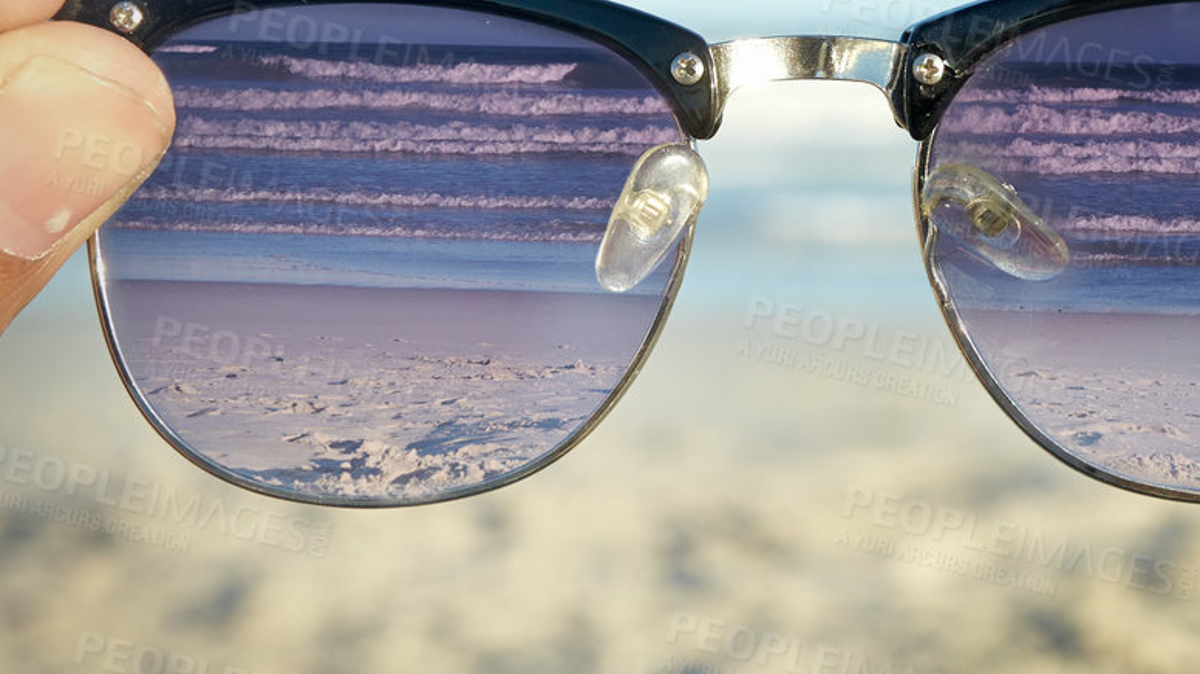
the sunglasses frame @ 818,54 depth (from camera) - 15 centimeters
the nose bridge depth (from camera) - 15 centimeters
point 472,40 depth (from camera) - 15 centimeters
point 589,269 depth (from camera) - 15 centimeters
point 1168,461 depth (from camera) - 15 centimeters
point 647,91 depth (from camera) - 15 centimeters
